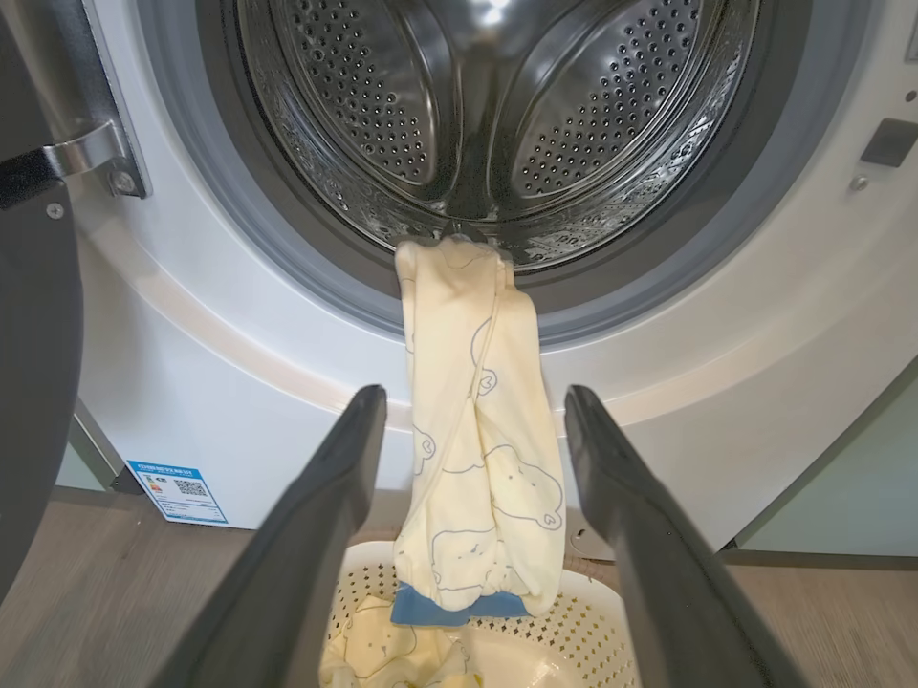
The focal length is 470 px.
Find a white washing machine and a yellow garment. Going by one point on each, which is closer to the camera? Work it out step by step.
White washing machine: pixel (754, 245), depth ≈ 26.4 cm
Yellow garment: pixel (483, 533), depth ≈ 35.8 cm
Compare the depths: 26.4 < 35.8
Closer to the camera: white washing machine
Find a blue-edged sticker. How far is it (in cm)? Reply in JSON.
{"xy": [177, 488], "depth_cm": 44.8}
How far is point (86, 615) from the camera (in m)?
0.456
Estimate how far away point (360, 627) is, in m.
0.426
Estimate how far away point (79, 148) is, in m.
0.212
